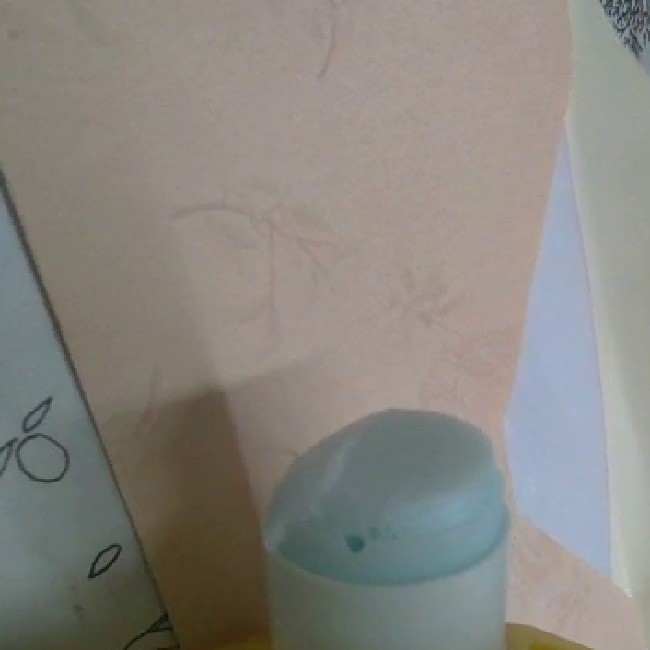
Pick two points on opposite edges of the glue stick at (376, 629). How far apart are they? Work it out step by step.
Real size ≈ 2.1 cm
Endpoints: (270, 630), (502, 628)
Apparent size = sqrt((502 - 270)^2 + (630 - 628)^2) = 232 px
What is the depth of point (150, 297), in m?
0.078
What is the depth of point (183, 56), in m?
0.079
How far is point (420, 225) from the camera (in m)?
0.109
